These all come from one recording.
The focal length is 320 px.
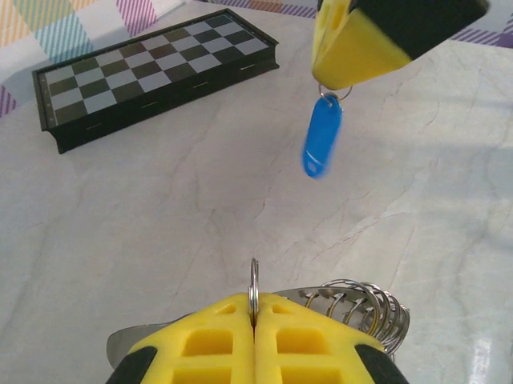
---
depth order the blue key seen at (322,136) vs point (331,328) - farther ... blue key seen at (322,136)
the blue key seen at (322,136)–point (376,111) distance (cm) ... 30
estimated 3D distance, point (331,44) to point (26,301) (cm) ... 34
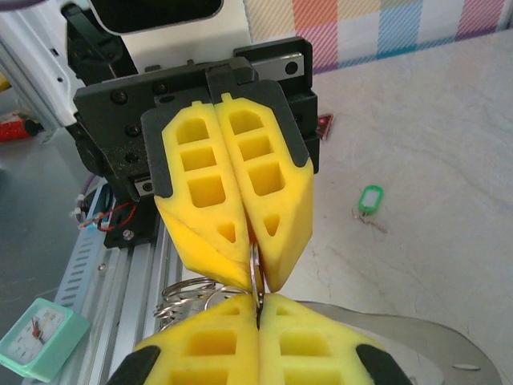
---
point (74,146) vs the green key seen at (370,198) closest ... green key seen at (370,198)
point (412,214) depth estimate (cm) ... 35
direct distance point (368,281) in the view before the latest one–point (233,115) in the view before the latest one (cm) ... 28
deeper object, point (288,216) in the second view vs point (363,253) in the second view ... point (363,253) in the second view
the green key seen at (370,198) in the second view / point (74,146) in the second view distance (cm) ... 55
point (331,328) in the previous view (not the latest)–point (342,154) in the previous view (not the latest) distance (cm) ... 33
